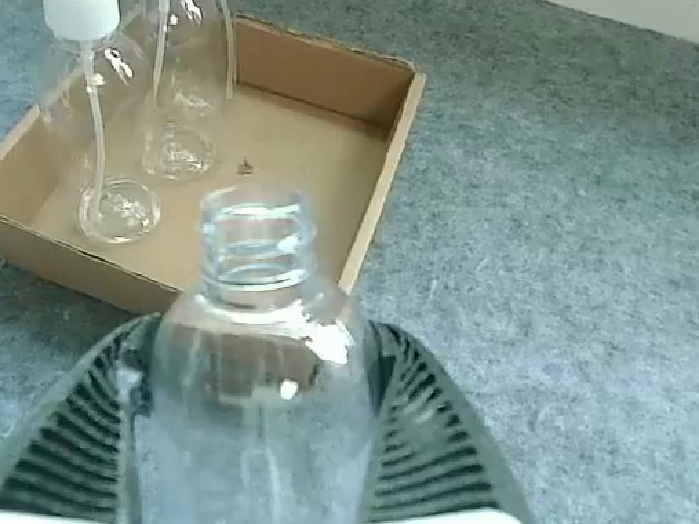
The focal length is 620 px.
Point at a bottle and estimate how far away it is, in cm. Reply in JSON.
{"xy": [94, 75], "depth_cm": 21.0}
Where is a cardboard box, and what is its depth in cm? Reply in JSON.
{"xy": [320, 116], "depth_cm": 33.1}
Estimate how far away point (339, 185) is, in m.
0.304
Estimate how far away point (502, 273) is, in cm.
28.2
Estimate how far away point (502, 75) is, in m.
0.367
